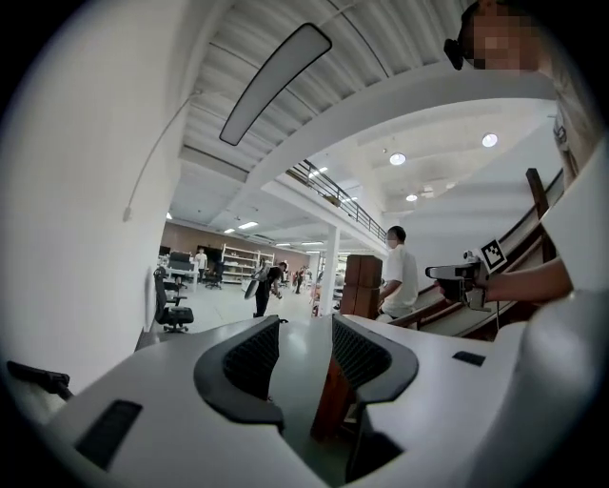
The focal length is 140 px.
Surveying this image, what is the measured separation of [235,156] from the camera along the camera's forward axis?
1859 mm

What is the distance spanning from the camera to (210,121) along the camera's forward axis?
119.0 centimetres

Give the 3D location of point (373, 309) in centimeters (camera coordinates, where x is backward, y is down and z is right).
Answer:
(-66.7, 34.4, 35.0)

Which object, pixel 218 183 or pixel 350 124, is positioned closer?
pixel 350 124

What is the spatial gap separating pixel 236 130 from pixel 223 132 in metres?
0.14

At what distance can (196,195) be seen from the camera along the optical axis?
3125mm

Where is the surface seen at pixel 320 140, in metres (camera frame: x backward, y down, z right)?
(-1.278, -1.041, 0.146)

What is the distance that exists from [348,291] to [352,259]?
171 mm

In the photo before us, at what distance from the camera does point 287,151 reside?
156.6 centimetres

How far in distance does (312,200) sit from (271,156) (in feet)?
4.84

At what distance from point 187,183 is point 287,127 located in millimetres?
2739

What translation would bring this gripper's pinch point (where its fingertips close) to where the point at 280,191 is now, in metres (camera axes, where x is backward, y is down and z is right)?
(-2.479, -1.028, -0.489)

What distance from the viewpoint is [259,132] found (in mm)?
1419

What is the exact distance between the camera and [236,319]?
2.83 metres

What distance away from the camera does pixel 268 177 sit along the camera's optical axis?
191.9cm

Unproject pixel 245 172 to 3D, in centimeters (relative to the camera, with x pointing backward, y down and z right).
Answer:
(-223.5, -122.7, -103.5)

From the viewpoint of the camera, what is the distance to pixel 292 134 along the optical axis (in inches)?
56.72

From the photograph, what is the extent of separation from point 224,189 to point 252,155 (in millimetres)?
1422

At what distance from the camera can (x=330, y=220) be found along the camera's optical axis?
3636 mm

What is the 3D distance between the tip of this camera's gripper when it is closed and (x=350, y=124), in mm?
1504

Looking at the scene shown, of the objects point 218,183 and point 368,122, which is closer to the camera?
point 368,122

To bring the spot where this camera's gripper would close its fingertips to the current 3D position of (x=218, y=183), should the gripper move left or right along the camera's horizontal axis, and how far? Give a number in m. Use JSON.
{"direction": "left", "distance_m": 1.828}

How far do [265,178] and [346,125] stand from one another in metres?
1.32
